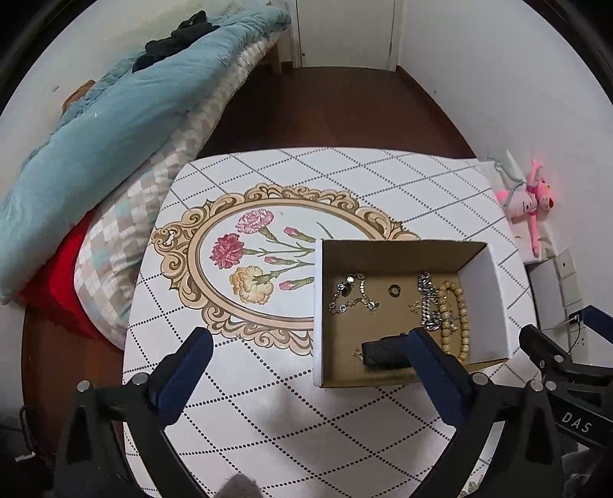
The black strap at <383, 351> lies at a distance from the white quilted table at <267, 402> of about 12.5 cm.
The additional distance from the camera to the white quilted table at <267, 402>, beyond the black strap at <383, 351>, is 3.3 cm.
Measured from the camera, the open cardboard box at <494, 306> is 17.0 cm away.
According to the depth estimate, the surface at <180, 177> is 34.5 cm from the camera.
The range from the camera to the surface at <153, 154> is 36.0 cm.
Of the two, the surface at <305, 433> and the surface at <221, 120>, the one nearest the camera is the surface at <305, 433>.
